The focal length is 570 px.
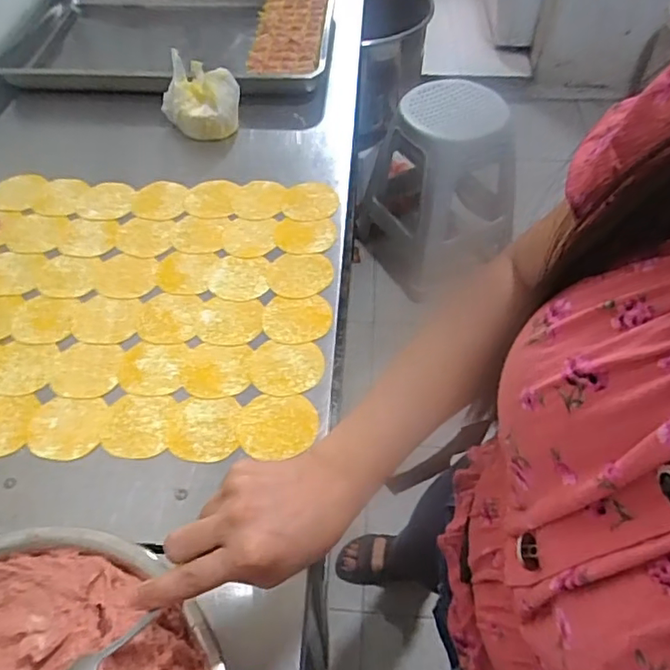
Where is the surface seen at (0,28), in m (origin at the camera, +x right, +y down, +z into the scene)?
(-0.688, -0.629, 1.151)

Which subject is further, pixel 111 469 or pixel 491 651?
pixel 111 469

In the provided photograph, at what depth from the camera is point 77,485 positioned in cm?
56.1

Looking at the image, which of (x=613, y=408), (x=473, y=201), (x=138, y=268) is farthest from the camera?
(x=473, y=201)

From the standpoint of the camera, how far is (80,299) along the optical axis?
706mm

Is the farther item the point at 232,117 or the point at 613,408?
the point at 232,117

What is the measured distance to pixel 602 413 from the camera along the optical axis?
0.228m

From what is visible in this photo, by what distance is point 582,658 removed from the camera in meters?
0.225

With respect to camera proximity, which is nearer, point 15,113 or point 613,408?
point 613,408

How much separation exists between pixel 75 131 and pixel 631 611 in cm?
102.9

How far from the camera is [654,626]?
196 mm

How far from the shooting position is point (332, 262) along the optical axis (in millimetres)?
733

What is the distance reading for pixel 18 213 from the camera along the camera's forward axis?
80.3 cm

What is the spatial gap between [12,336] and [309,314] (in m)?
0.358

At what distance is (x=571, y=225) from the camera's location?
1.010ft

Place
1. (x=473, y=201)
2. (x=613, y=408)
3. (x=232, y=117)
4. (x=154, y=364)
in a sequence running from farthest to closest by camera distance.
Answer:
(x=473, y=201), (x=232, y=117), (x=154, y=364), (x=613, y=408)

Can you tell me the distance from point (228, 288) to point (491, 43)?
1.904m

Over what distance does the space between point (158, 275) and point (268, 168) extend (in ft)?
0.779

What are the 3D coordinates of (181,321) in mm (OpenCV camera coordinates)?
(-185, -16, 684)

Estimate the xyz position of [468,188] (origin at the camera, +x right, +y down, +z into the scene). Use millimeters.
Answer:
(354, -392, 1523)

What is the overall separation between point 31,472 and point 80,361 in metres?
0.138

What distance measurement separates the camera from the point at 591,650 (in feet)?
0.726

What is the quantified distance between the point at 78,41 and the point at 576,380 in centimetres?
134.2
